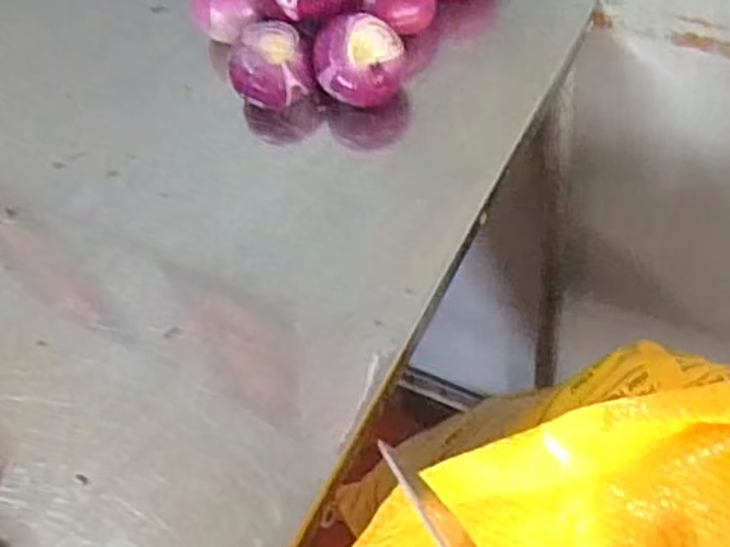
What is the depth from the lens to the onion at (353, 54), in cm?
52.4
